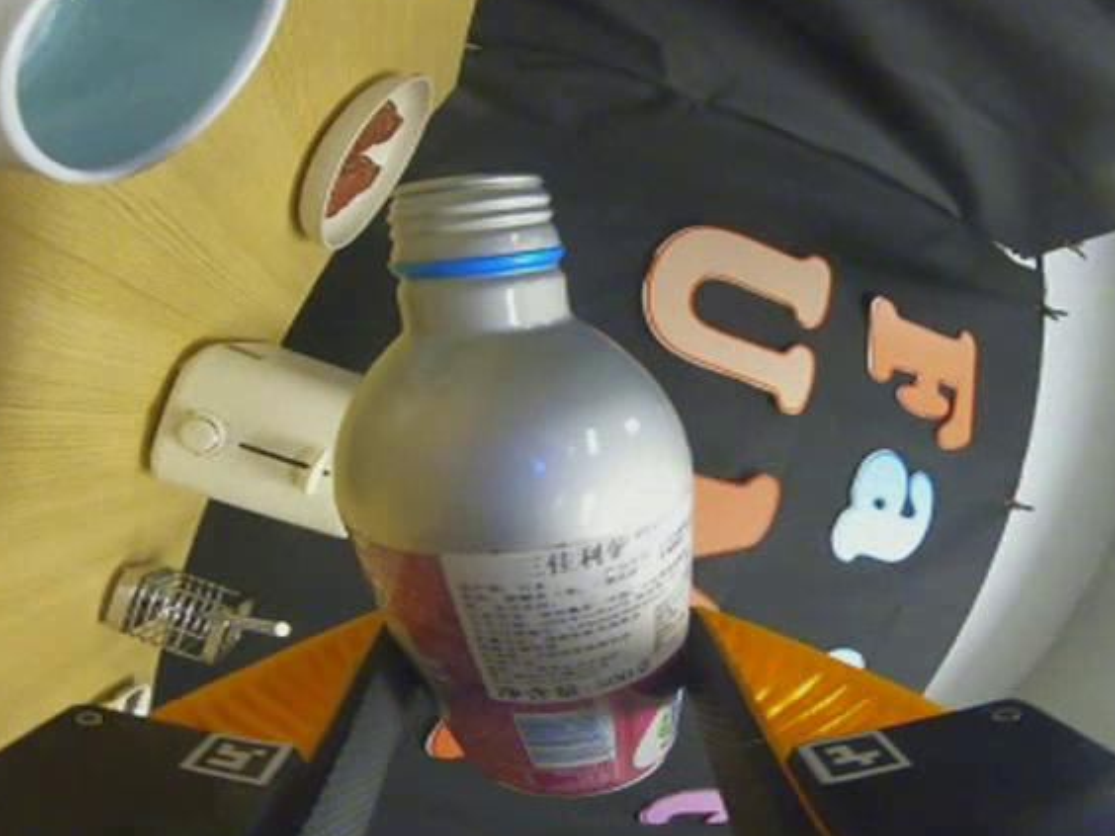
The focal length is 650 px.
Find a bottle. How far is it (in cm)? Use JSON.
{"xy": [509, 473], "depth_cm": 9.5}
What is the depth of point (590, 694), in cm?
11.0
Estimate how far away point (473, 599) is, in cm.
10.1
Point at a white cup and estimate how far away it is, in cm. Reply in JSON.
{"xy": [87, 83], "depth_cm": 13.8}
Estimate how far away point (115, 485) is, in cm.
38.9
